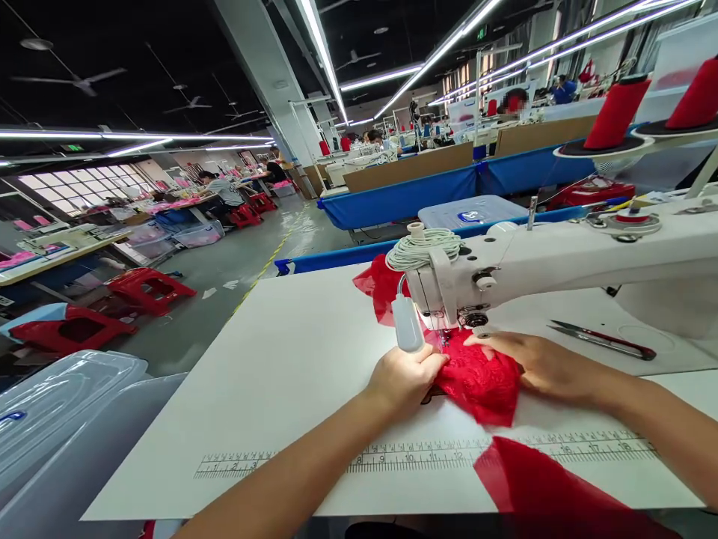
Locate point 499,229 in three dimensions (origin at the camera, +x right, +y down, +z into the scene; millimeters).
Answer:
(186, -70, 302)

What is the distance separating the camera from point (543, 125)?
1536mm

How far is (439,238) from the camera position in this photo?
231 millimetres

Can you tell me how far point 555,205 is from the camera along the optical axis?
5.963ft

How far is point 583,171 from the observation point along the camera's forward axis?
7.369ft

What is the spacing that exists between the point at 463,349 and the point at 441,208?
3.682ft

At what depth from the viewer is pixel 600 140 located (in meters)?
0.358

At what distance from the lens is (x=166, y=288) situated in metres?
2.827

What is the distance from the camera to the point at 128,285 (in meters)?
2.536

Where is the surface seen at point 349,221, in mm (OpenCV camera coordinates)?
(-70, -481, 1778)

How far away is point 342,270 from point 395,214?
4.257ft

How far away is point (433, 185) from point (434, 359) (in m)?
1.667

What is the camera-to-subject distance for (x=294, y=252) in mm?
3335

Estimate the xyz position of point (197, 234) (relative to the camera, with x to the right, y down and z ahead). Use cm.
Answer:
(-316.2, -91.6, 487.8)

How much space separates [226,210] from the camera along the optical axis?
519.0cm
